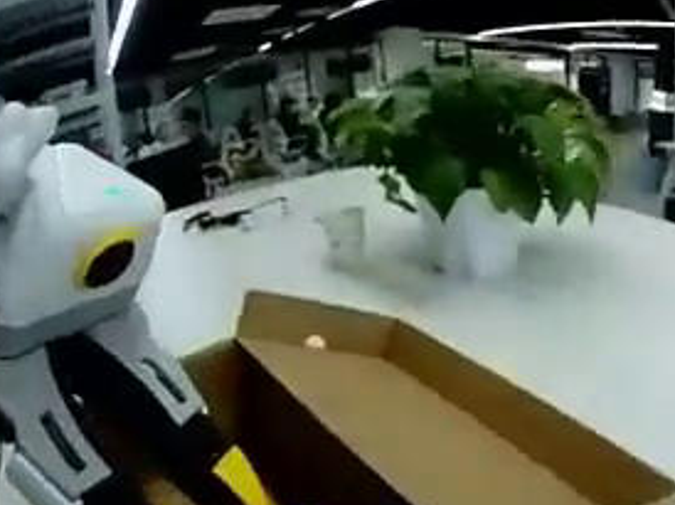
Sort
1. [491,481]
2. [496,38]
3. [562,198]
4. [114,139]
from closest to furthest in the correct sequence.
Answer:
[491,481]
[562,198]
[114,139]
[496,38]

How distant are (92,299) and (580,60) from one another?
650.6 cm

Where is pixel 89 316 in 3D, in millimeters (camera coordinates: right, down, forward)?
(-101, 20, 195)

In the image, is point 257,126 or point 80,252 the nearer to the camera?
point 80,252

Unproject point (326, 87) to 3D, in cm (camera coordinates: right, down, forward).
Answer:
(-19.6, -213.0, 646.2)

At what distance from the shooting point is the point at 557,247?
0.800m

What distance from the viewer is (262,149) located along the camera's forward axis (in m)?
5.898

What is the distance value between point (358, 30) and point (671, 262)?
6297 millimetres

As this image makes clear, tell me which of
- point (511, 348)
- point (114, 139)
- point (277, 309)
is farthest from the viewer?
point (114, 139)

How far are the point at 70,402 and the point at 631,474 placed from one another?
299 millimetres

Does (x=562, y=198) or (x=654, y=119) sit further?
(x=654, y=119)

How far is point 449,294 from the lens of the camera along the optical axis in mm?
650

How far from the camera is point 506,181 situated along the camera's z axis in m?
0.591

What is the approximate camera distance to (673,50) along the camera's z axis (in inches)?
180.37

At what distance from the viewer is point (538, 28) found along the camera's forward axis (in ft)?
18.314

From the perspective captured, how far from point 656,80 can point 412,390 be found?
597.7 centimetres

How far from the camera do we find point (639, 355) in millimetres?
451

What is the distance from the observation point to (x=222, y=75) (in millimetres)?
6325

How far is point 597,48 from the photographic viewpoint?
5.345 metres

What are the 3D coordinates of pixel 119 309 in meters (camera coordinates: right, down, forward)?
(-0.094, 0.019, 0.212)

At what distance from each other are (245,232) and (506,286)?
64.5 cm

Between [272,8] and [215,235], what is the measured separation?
549.0 cm

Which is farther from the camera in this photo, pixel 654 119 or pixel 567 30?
pixel 567 30
